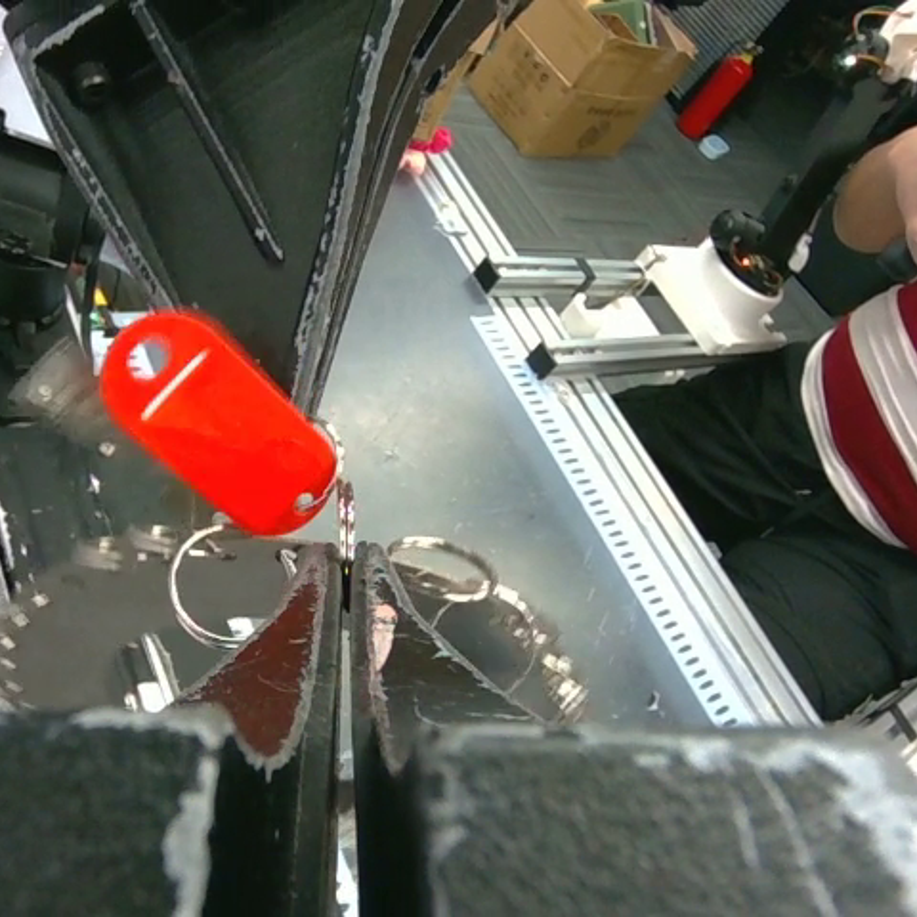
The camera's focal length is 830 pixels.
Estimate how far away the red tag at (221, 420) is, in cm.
14.1
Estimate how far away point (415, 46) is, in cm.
14.5
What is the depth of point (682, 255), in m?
0.94
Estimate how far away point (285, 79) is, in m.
0.14
